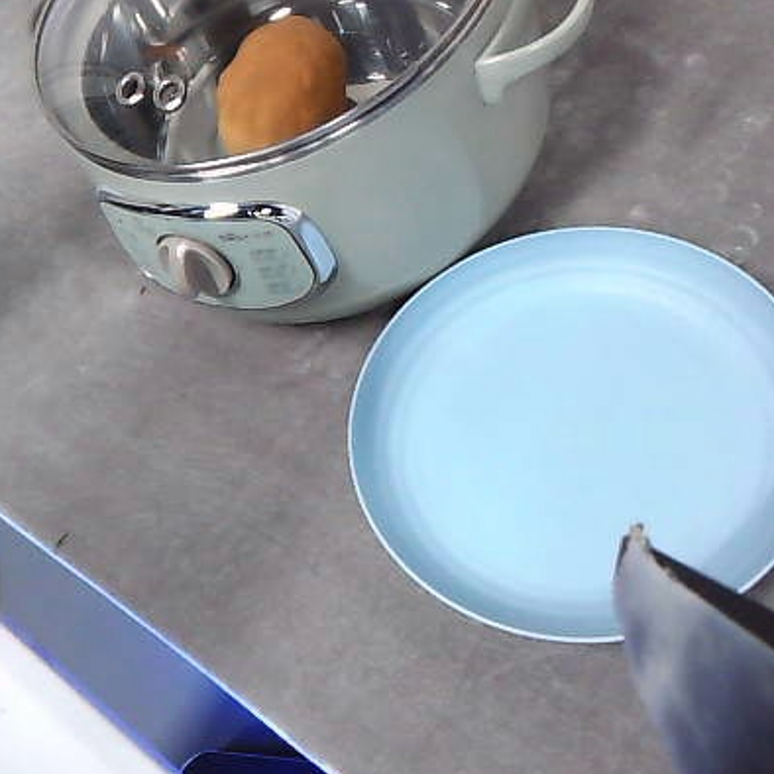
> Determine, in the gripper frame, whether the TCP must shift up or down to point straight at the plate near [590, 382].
down
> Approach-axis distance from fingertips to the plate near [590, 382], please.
27.0 centimeters
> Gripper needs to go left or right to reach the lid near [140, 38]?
left
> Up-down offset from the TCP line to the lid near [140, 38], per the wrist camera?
up by 7.5 centimeters
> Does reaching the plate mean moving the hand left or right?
right
